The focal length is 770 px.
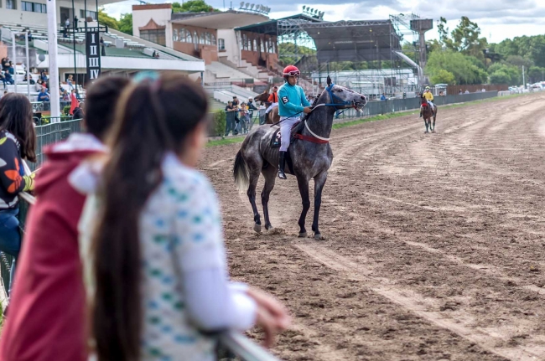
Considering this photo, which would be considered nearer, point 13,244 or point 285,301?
point 13,244

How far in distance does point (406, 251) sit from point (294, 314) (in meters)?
3.10

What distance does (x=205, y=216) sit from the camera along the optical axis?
6.86 ft

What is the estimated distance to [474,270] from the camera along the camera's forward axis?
8.71 meters

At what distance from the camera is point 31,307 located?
2328mm

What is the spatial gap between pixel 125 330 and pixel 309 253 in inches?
309

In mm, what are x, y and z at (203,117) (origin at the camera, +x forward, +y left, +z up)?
(2282, 204, 186)

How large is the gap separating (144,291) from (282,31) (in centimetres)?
6531

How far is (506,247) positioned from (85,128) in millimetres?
8205

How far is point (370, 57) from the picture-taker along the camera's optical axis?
69686mm

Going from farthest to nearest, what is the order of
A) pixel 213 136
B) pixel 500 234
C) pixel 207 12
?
pixel 207 12 > pixel 213 136 > pixel 500 234

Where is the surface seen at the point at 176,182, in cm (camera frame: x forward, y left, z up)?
(210, 26, 0)

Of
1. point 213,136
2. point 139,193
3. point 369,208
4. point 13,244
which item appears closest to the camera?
point 139,193

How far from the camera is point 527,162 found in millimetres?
19970

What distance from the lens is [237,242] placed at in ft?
35.3

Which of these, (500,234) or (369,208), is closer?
(500,234)

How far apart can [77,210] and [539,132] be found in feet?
102

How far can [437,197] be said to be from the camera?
1463cm

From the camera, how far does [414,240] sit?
10552mm

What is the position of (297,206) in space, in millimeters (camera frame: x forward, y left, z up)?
(13974, -448, -471)

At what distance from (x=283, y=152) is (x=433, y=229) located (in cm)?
251

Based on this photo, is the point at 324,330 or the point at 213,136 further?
the point at 213,136

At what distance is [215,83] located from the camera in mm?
62170
